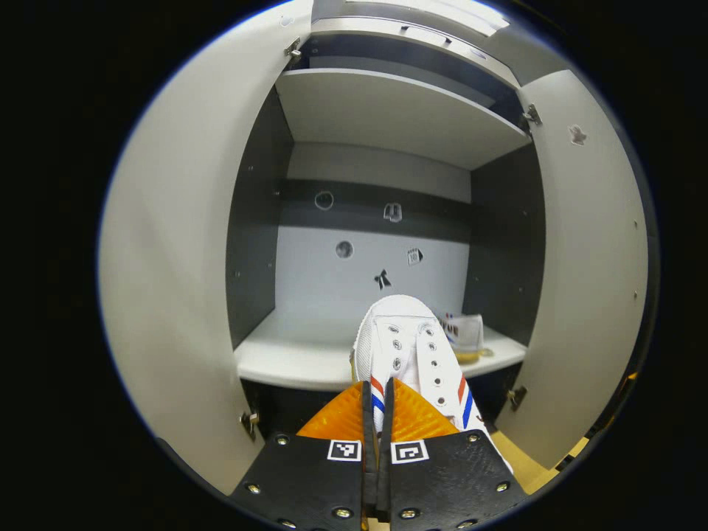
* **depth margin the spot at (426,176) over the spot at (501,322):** 14.3 cm.
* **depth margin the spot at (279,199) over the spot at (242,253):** 15.4 cm.
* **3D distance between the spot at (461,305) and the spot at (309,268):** 40.6 cm.
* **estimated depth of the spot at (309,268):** 52.7 cm.
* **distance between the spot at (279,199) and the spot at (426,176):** 36.0 cm.
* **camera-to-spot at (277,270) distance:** 51.4 cm.
